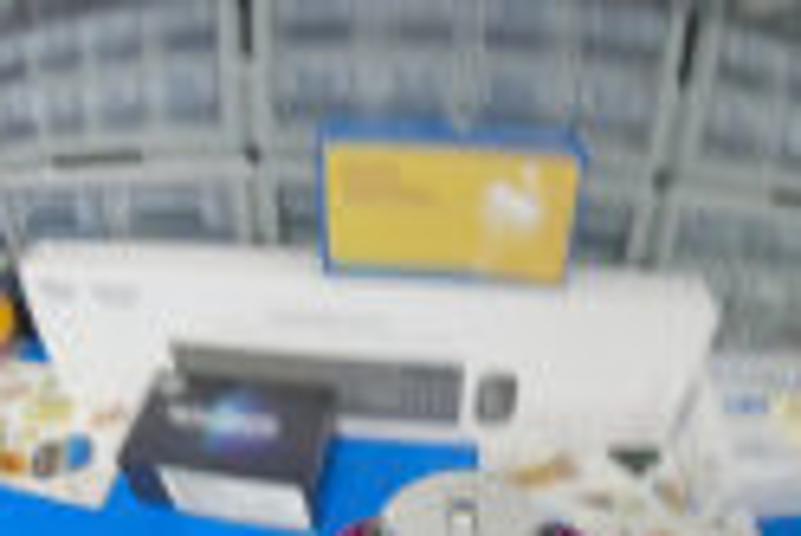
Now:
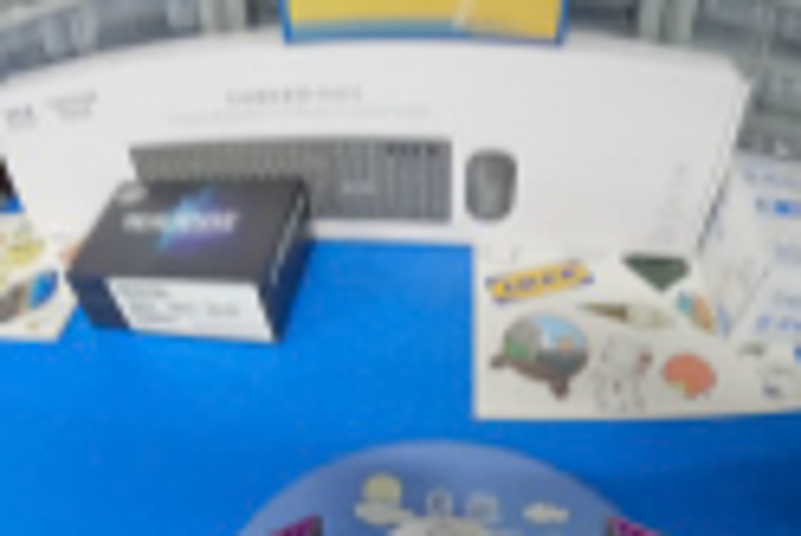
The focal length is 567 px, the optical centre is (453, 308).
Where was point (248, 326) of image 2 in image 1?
[290, 519]
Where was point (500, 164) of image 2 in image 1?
[505, 383]
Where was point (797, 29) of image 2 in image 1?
[766, 239]
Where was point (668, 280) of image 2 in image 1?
[644, 468]
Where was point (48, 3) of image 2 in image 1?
[80, 174]
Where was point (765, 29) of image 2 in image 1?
[738, 241]
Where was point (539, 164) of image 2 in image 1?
[539, 383]
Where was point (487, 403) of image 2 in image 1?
out of view
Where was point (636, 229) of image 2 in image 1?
[618, 425]
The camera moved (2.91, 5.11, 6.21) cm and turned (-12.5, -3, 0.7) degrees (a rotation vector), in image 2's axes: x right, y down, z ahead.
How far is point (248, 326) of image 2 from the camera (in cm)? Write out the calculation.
Same point in image 1: (290, 519)
Lens distortion: too large to triangulate
Depth ≈ 30.8 cm
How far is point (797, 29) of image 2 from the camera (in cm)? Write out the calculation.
Same point in image 1: (766, 239)
Lens distortion: too large to triangulate
Depth ≈ 29.6 cm
